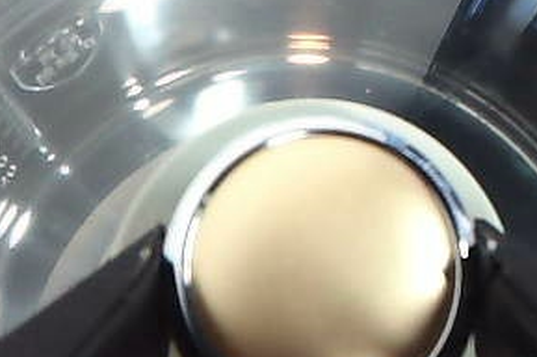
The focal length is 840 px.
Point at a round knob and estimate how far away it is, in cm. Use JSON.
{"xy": [326, 251], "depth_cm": 12.2}
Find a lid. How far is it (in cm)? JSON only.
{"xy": [482, 52], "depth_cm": 23.4}
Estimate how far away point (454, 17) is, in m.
0.232
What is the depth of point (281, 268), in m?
0.121
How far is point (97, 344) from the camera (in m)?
0.104
